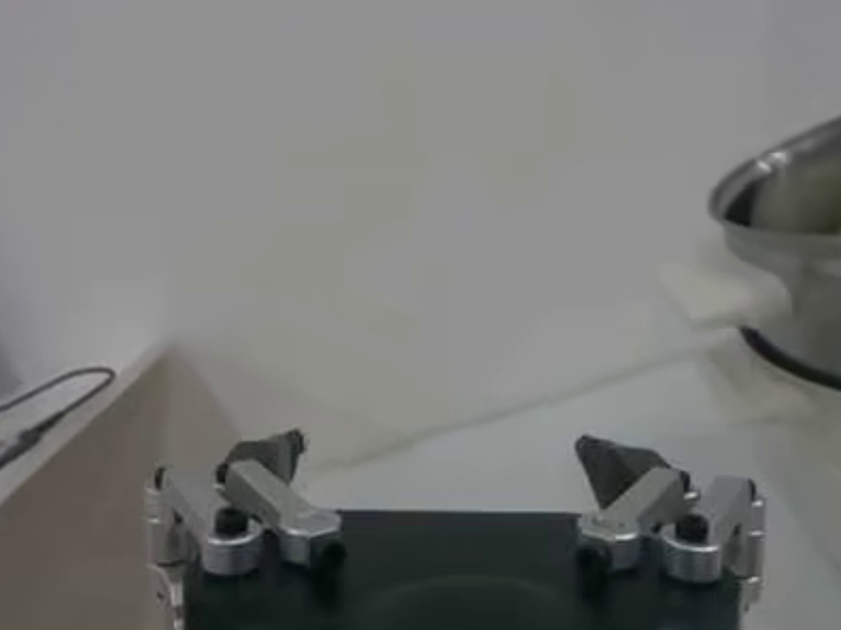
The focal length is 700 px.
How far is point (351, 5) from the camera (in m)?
0.641
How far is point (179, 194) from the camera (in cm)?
69.2
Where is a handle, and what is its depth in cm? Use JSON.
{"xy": [725, 293], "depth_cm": 33.9}
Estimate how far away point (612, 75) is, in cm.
64.0
